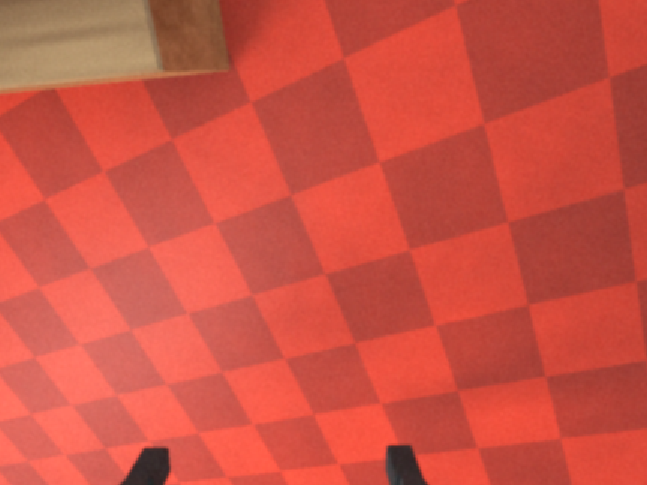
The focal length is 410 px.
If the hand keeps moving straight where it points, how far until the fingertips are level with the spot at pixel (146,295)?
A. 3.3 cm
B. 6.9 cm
A
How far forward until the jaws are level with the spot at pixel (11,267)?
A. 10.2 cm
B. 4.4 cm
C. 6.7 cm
B
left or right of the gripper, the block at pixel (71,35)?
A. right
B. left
B
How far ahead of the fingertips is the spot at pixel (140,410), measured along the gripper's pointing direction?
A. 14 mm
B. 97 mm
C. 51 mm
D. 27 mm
C
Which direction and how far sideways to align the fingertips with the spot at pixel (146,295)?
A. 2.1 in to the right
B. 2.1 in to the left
B
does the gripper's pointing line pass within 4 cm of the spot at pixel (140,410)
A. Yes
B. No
B
